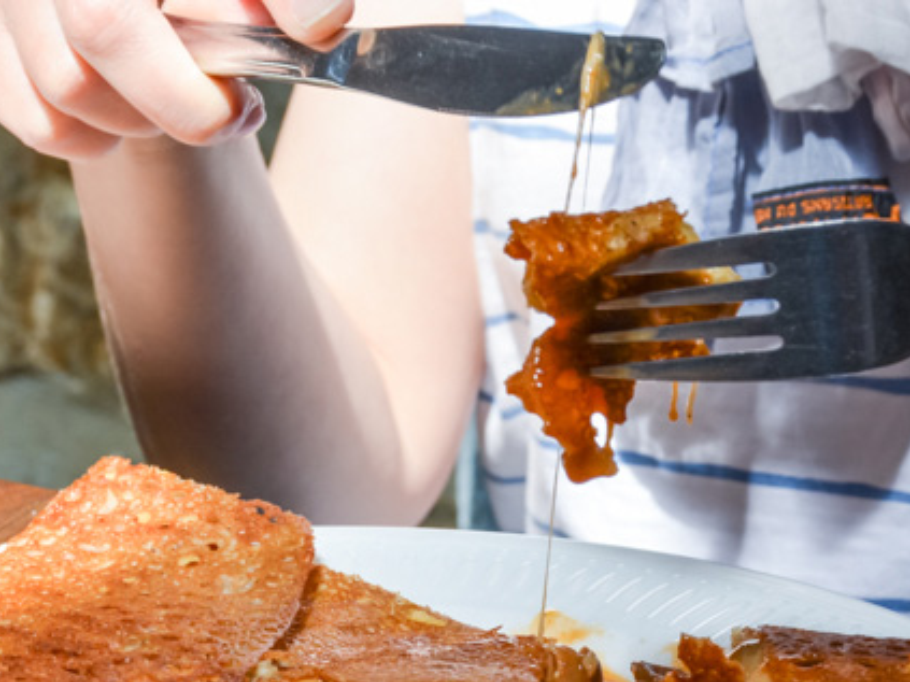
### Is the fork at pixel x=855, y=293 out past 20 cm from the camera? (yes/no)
Yes.

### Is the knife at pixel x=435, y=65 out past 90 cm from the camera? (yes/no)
No.

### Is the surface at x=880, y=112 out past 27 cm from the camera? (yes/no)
Yes.

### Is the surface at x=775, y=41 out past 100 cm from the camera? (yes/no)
No.

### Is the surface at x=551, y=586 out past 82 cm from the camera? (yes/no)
No.

